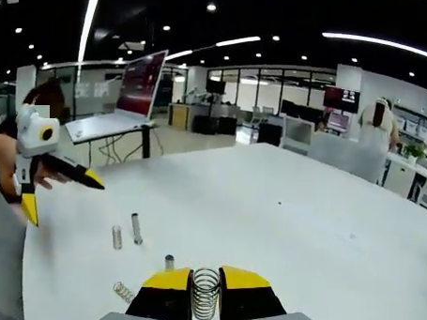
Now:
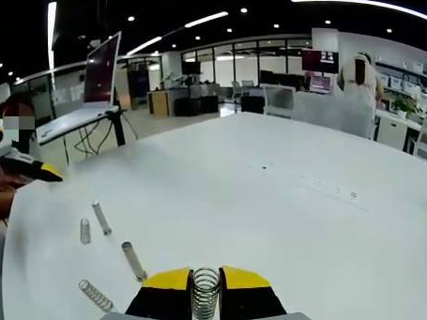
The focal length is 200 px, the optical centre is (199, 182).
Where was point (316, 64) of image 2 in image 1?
[337, 101]
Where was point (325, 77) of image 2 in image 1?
[343, 115]
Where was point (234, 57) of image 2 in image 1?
[258, 82]
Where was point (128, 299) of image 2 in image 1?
hidden
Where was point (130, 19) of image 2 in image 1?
[166, 28]
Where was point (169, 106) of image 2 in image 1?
[188, 121]
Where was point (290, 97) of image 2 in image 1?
[308, 132]
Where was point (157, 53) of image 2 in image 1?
[184, 65]
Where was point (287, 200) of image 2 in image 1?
[298, 236]
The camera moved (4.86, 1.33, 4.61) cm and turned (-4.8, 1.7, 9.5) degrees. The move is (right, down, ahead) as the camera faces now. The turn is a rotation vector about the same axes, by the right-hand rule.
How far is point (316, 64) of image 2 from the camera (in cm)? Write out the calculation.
Same point in image 1: (337, 101)
Lens distortion: too large to triangulate
Depth ≈ 235.1 cm
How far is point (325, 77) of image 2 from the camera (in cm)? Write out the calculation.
Same point in image 1: (343, 115)
Lens distortion: too large to triangulate
Depth ≈ 248.5 cm
